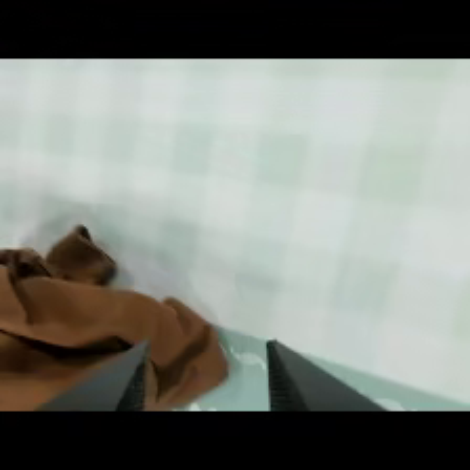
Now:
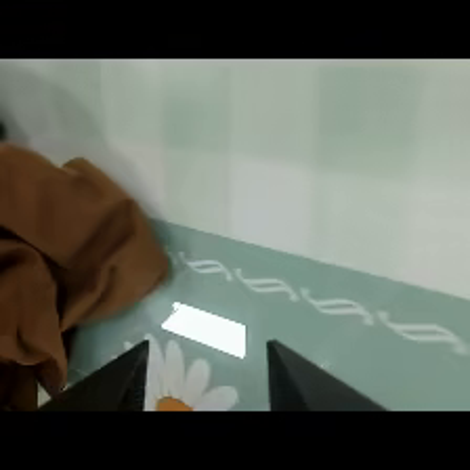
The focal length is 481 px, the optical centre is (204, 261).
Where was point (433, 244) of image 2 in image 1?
[398, 350]
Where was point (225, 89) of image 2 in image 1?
[279, 247]
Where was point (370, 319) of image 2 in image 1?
hidden
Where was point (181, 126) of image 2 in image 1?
[246, 264]
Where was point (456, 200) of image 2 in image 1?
[410, 327]
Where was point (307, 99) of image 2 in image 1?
[329, 261]
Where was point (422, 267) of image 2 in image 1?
[392, 364]
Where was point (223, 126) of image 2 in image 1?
[275, 268]
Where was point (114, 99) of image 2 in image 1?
[201, 241]
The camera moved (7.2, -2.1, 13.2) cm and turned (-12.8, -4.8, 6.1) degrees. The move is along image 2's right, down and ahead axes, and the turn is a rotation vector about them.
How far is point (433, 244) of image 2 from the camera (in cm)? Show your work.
Same point in image 1: (398, 350)
Lens distortion: small
Corrected for the turn = (398, 350) rotated by (12.8, 4.8, -6.1) degrees = (447, 219)
Disparity in y = 219 - 244 = -25 px
Pixels from centre = 219 - 261 = -42 px
Depth = (focal length × move down - pixels from centre × move ahead) / disparity = (481 × (-2.1) - (-42) × 13.2) / (-25) = (-1010.1 - (-554.4)) / (-25) = -455.7 / (-25) = 18.2 cm
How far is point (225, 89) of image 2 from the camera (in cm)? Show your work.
Same point in image 1: (279, 247)
Lens distortion: small
Corrected for the turn = (279, 247) rotated by (12.8, 4.8, -6.1) degrees = (316, 125)
Disparity in x = 316 - 225 = 91 px
Pixels from centre = 316 - 204 = 112 px
Depth = (focal length × move right - pixels from centre × move ahead) / disparity = (481 × 7.2 - 112 × 13.2) / 91 = (3463.2 - 1478.4) / 91 = 1984.8 / 91 = 21.8 cm
